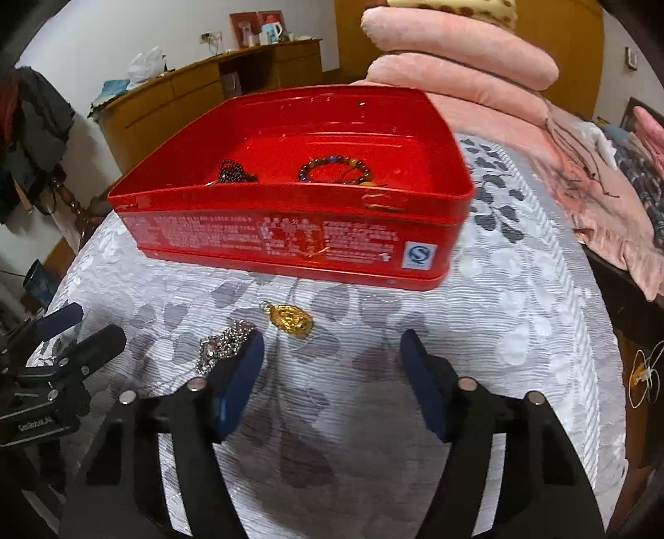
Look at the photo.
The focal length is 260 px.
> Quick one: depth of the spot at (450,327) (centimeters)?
12.8 centimeters
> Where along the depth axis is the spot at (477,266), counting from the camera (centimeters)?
15.1 centimeters
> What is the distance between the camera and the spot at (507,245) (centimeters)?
16.0 centimeters
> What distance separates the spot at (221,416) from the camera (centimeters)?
6.4 centimeters
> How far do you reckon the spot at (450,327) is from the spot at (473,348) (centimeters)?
1.8 centimeters
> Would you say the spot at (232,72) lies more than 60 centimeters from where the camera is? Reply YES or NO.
YES
